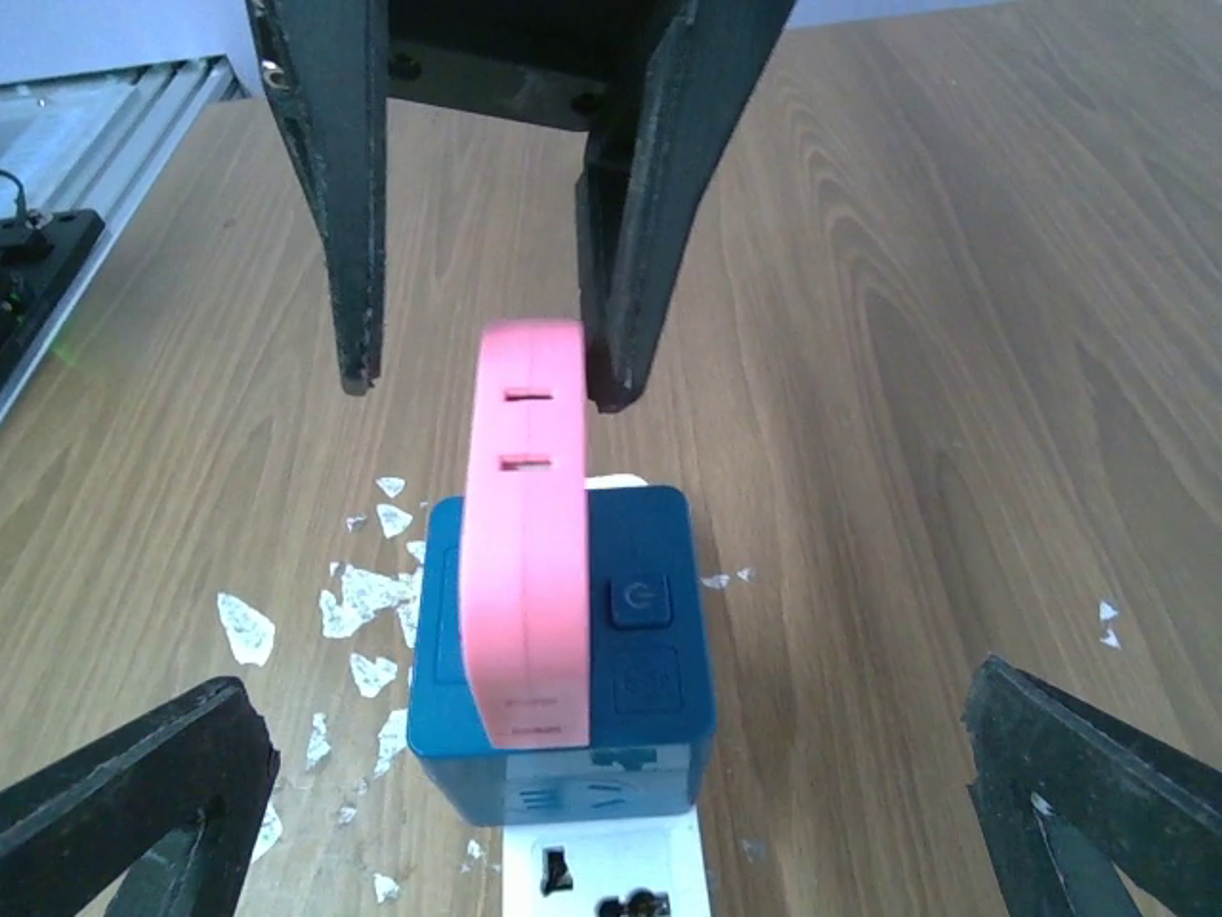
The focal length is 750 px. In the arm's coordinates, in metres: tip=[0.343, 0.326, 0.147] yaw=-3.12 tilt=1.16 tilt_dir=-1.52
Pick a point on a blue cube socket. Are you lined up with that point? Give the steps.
Blue cube socket: pixel (659, 574)
Spot straight below the gripper: (652, 884)
Error right in the image ≈ 0.006 m
Error up in the image ≈ 0.047 m
Image right, in the arm's axes = (cos(yaw), sin(yaw)) = (cos(-3.12), sin(-3.12)) = (-1.000, -0.022)
Image up, in the arm's axes = (-sin(yaw), cos(yaw)) = (0.022, -1.000)
Move = error right · image right + error up · image up = 0.006 · (-1.000, -0.022) + 0.047 · (0.022, -1.000) = (-0.005, -0.047) m
New position = tip + move = (0.343, 0.326) + (-0.005, -0.047) = (0.338, 0.279) m
Distance to move = √((-0.005)² + (-0.047)²) = 0.047 m
Lined up (within 0.02 m)? 0.047 ≥ 0.02, so no
